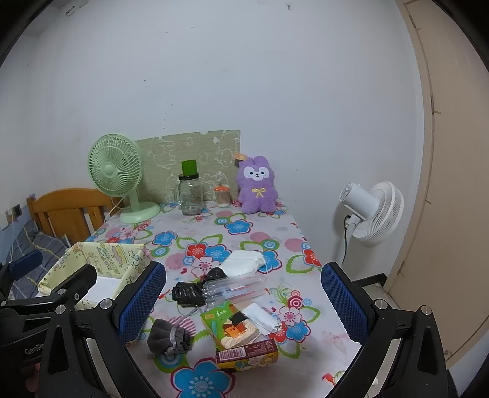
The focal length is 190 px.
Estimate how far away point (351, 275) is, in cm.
104.3
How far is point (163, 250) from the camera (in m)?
0.451
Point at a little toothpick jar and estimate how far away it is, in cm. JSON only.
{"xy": [222, 194], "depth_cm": 68.0}
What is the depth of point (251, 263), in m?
0.363
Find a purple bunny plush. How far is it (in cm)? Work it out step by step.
Pixel: (258, 185)
Opposite edges: (238, 186), (274, 183)
Size in the image = sqrt((274 - 238)^2 + (186 - 183)^2) = 36 px
Actual size: about 12.6 cm
Depth = focal length * actual size / size in the image = 190 * 12.6 / 36 = 66.5 cm
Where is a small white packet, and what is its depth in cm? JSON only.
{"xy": [261, 317], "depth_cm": 25.2}
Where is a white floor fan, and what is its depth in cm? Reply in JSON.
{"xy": [371, 211], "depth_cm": 61.4}
